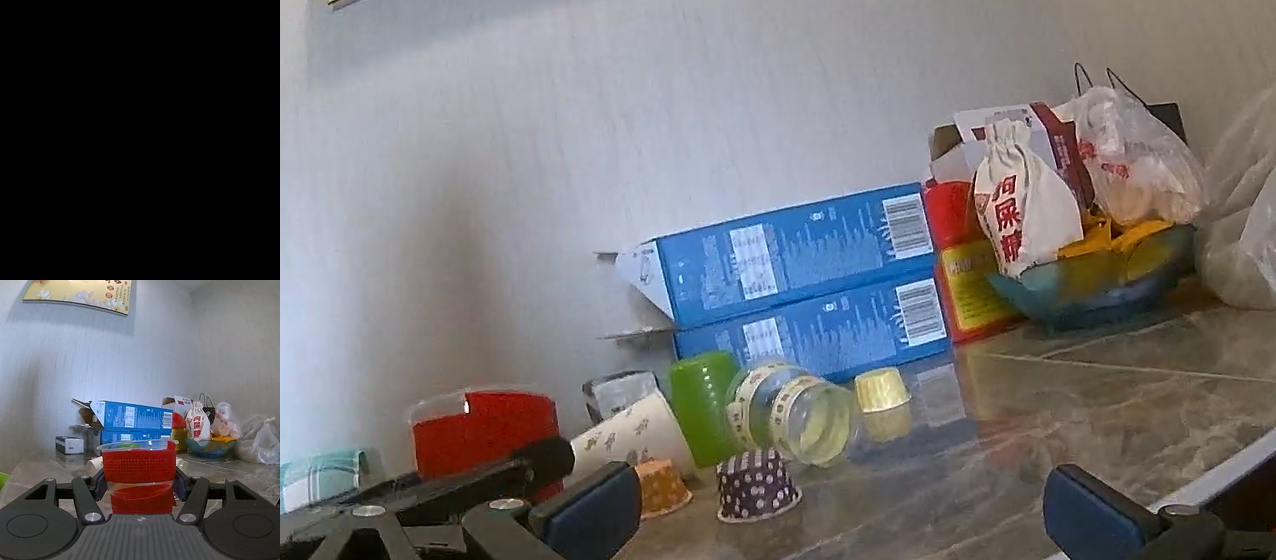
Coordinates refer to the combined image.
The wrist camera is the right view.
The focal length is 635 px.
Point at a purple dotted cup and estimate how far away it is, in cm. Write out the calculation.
Location: (757, 488)
Edges: (718, 495), (791, 477)
Span in pixels = √((791 − 718)² + (495 − 477)²) = 75 px
Physical span ≈ 4.2 cm
Depth = focal length × physical span / span in pixels = 635 × 4.2 / 75 = 35.6 cm
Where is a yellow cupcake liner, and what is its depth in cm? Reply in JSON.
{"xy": [882, 393], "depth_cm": 51.6}
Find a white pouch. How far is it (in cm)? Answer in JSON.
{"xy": [1022, 218], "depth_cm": 62.1}
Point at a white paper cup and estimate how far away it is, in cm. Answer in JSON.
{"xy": [633, 437], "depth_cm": 40.8}
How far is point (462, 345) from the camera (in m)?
0.821
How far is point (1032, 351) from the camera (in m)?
0.585
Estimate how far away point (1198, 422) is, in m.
0.283
